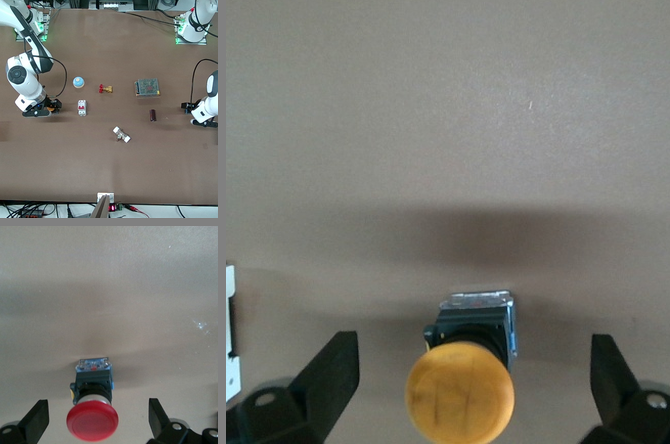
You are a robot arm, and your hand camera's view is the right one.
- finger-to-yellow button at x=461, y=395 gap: 2.8 cm
